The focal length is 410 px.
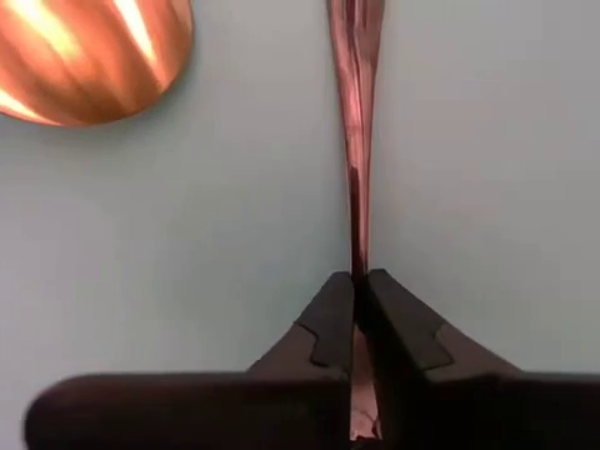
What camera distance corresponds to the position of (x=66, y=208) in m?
0.10

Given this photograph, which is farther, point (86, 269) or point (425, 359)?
point (86, 269)

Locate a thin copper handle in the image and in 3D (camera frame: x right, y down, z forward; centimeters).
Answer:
(355, 150), at (1.4, -1.9, 10.1)

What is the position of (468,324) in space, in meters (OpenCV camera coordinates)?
(0.045, 0.026, 0.105)

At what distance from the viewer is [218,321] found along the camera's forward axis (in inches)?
4.18

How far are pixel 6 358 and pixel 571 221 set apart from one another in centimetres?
15.3

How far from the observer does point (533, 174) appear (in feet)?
0.34

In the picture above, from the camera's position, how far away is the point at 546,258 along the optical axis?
0.342 feet

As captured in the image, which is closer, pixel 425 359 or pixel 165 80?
pixel 425 359

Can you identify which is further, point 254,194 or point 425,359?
point 254,194

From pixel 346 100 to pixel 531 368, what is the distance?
87 mm

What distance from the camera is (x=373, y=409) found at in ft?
0.32

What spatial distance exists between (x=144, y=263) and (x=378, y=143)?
67mm

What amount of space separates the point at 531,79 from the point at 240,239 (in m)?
0.09

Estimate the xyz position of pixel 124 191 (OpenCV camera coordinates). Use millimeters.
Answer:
(-44, -8, 104)

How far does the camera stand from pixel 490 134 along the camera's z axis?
10.2 cm

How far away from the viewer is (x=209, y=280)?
0.10m

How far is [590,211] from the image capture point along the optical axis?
0.339ft
